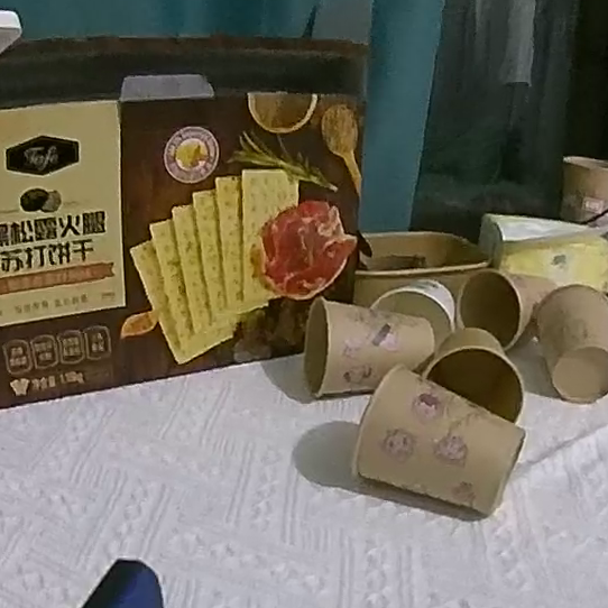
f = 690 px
Suppose the robot wants the brown paper cup seen at (421, 438) dead centre in its view. Should it rotate the camera left or right?
Answer: Right
Someone mistakenly called the bigger of these two the smaller one. Which did they call smaller, the cracker box seen at (147, 210) or the brown paper cup seen at (421, 438)?
Answer: The cracker box
Of right or left, which half of the picture lacks the part of the cracker box seen at (147, 210)?
Answer: Right
Suppose the right arm holds the brown paper cup seen at (421, 438) and the left arm holds the cracker box seen at (147, 210), each across its width. Which arm has its fingers farther apart, right arm or left arm?
Answer: Left arm
